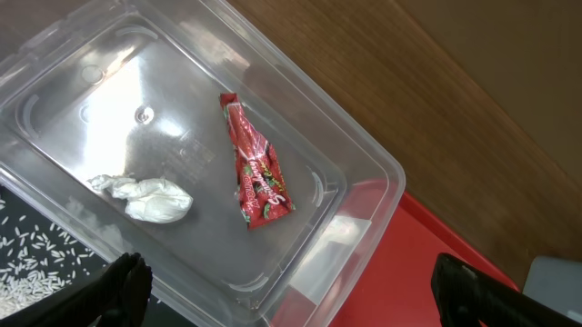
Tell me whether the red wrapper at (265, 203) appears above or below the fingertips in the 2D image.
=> above
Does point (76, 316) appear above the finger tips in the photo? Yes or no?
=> no
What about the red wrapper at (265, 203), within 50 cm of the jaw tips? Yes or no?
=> yes
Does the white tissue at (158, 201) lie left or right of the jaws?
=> left
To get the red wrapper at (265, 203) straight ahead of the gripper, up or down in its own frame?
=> down
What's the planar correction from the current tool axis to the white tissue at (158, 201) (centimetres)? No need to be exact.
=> left 11, down 6
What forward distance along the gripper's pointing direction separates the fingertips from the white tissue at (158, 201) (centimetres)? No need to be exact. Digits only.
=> 14
